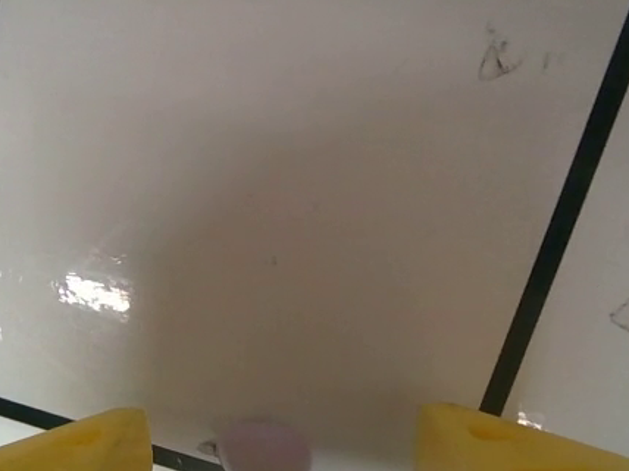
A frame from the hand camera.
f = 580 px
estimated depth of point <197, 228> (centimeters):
9.8
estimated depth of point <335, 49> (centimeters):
9.0
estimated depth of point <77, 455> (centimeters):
7.3
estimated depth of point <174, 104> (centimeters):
9.3
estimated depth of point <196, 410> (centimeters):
10.6
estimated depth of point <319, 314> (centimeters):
10.1
